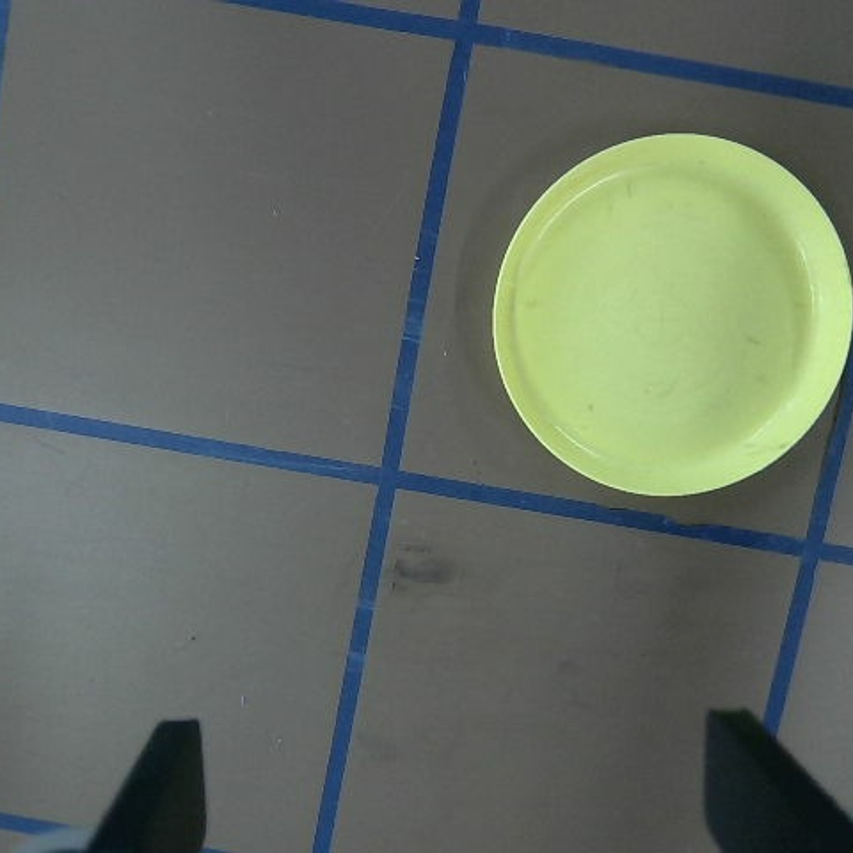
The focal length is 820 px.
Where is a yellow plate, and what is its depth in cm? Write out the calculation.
Location: (672, 306)
Edges: (543, 444), (802, 185)
Size in the image = √((802 − 543)² + (444 − 185)²) = 366 px
Actual size ≈ 18.4 cm
Distance from the camera = focal length × actual size / size in the image = 820 × 18.4 / 366 = 41.2 cm
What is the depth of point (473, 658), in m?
0.458
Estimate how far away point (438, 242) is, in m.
0.433
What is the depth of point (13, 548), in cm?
45.5
